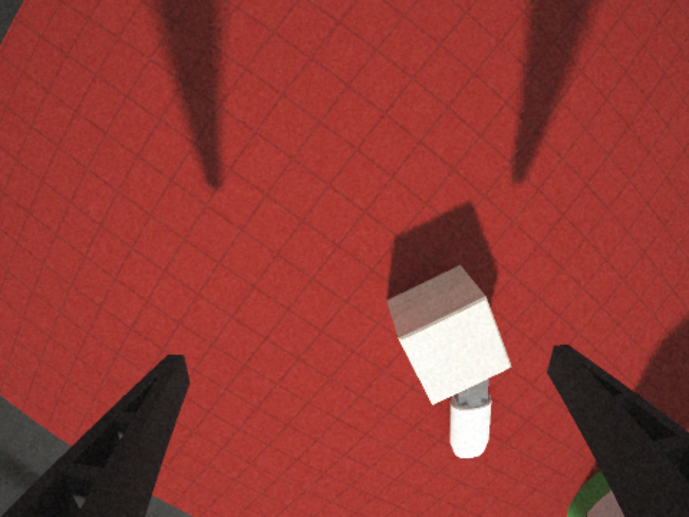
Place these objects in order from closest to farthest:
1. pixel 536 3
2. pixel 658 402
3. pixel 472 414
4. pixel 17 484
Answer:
pixel 536 3 → pixel 472 414 → pixel 658 402 → pixel 17 484

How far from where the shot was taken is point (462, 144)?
14.0cm

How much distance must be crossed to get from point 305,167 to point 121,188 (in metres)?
0.063

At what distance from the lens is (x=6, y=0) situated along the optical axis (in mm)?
668

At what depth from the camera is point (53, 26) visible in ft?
0.389

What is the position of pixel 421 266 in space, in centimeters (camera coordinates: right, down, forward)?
(2.6, 0.3, 15.3)

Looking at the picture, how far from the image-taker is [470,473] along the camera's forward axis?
0.616ft

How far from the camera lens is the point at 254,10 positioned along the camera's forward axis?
12.3cm

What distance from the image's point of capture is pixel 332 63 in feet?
0.427

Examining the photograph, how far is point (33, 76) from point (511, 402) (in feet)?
0.736

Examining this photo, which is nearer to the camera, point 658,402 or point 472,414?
point 472,414

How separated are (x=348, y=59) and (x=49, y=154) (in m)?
0.108

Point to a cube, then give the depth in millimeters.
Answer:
(448,333), 130 millimeters

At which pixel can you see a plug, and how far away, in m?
(470,421), 0.161 m

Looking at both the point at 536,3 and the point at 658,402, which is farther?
the point at 658,402

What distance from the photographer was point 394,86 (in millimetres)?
133

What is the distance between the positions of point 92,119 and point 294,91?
0.228 ft

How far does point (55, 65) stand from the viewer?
12.3 cm

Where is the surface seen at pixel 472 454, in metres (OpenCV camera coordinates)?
(0.053, 0.080, 0.168)
